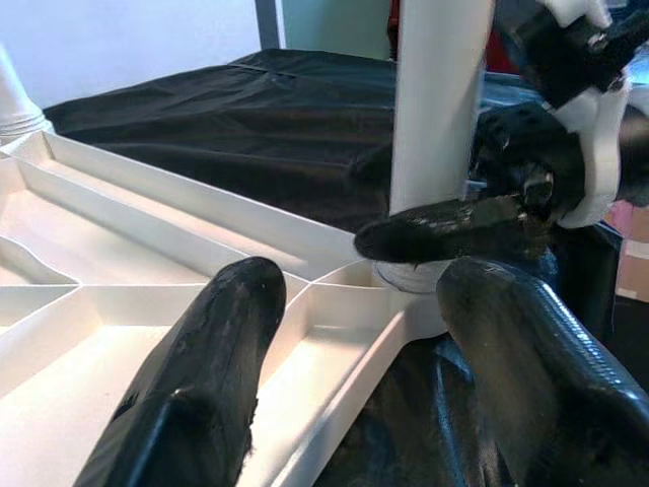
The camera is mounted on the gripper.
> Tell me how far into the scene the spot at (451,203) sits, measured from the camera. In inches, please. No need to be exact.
7 in
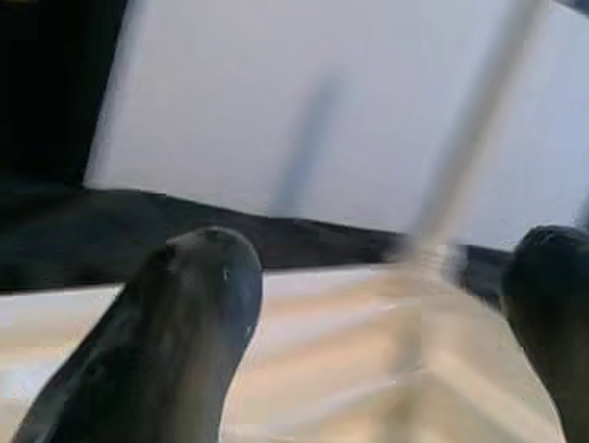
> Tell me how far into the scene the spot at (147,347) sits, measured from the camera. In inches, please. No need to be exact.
3 in
